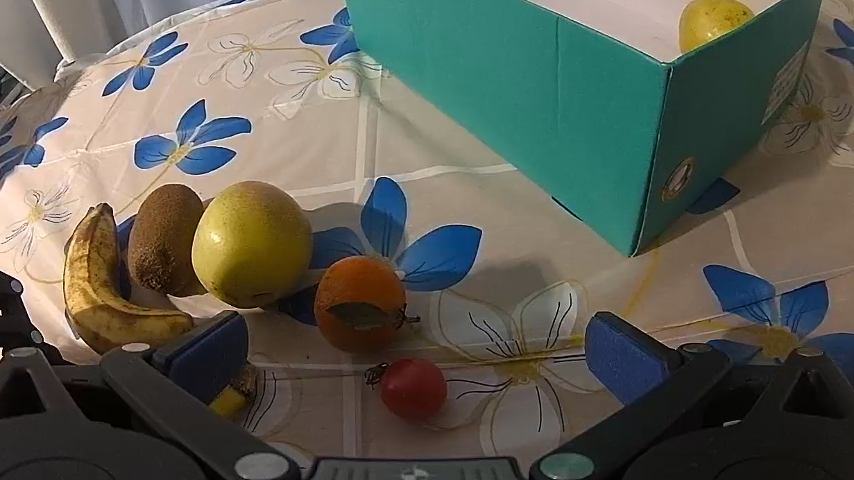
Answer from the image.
Of the kiwi and the teal box, which is a longer way from the camera?
(A) the teal box (B) the kiwi
Answer: B
How far away does the tomato near [414, 386] sit from the point where this was shot?
(A) 0.041 m (B) 0.195 m (C) 0.089 m (D) 0.426 m
Answer: B
Do you know how wide the tomato near [414, 386] is?
(A) 0.053 m (B) 0.027 m (C) 0.013 m
Answer: B
